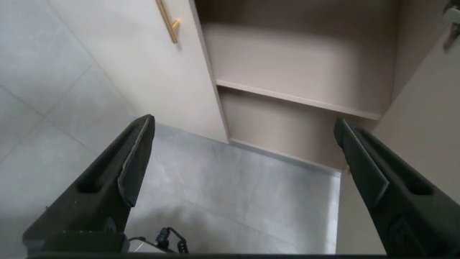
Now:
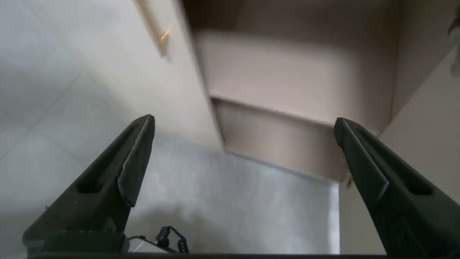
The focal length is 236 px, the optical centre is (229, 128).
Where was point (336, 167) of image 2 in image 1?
[338, 156]
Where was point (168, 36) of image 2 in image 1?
[179, 24]
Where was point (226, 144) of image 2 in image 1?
[230, 136]
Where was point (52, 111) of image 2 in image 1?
[64, 101]
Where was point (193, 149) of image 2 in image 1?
[198, 142]
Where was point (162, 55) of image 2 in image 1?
[173, 42]
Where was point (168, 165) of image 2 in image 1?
[173, 158]
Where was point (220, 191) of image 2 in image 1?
[224, 181]
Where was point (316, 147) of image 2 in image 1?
[318, 137]
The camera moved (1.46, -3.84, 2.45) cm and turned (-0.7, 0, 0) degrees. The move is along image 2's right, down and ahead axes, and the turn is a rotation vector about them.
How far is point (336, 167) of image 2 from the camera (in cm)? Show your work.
Same point in image 1: (338, 156)
Lens distortion: small
Without the rotation = (338, 156) rotated by (0.7, 0, 0) degrees = (338, 153)
Shift in y = 153 - 167 = -14 px
Pixels from centre = 153 - 128 = 25 px
Depth = (focal length · move down - pixels from centre · move ahead) / shift = (236 · (-3.84) - 25 · 2.45) / (-14) = (-906.24 - 61.25) / (-14) = -967.49 / (-14) = 69.1 cm
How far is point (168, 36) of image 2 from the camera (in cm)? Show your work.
Same point in image 1: (179, 24)
Lens distortion: small
Without the rotation = (179, 24) rotated by (0.7, 0, 0) degrees = (179, 21)
Shift in y = 21 - 36 = -15 px
Pixels from centre = 21 - 128 = -107 px
Depth = (focal length · move down - pixels from centre · move ahead) / shift = (236 · (-3.84) - (-107) · 2.45) / (-15) = (-906.24 - (-262.15)) / (-15) = -644.09 / (-15) = 42.9 cm
